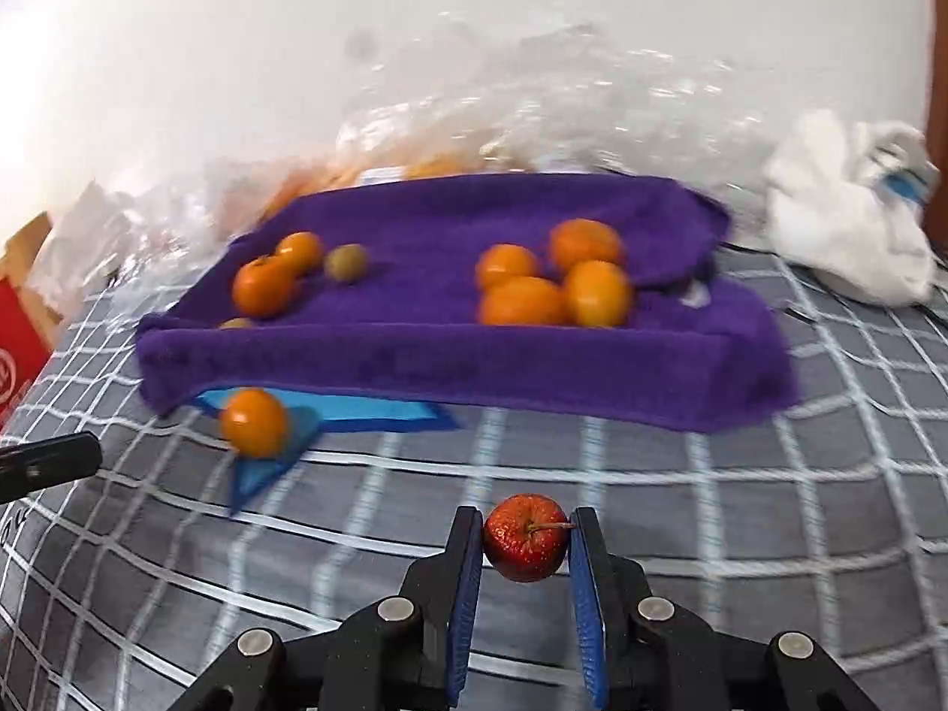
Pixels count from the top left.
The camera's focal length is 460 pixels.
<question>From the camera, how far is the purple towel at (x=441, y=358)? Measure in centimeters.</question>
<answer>Approximately 19.1 centimeters.</answer>
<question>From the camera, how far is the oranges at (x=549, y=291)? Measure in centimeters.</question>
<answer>Approximately 21.1 centimeters.</answer>
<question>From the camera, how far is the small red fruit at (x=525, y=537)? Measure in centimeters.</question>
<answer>Approximately 10.2 centimeters.</answer>
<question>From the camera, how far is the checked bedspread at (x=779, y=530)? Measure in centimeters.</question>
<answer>Approximately 14.4 centimeters.</answer>
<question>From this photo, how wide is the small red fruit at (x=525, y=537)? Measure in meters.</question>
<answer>Approximately 0.020 meters.</answer>
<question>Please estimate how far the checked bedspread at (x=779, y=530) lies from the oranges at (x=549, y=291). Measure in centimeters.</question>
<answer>Approximately 14.2 centimeters.</answer>
